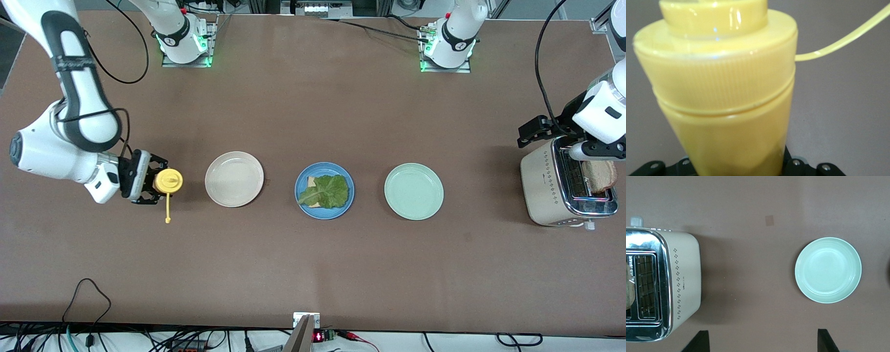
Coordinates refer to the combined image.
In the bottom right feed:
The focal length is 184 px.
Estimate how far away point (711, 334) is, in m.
0.588
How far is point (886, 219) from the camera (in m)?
0.548
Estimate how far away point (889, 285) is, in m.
0.572
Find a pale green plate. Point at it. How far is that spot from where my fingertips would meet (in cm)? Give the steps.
Where the fingertips would meet: pixel (764, 333), depth ≈ 16.4 cm
Pale green plate: pixel (828, 295), depth ≈ 56.2 cm
Forward = object depth − fingertip depth = 56.2 − 16.4 = 39.8 cm
Right of the fingertips ≈ 17.2 cm
Down from the fingertips ≈ 3.4 cm
Total distance = √(forward² + right² + down²) = √(39.8² + 17.2² + 3.4²) = 43.5 cm
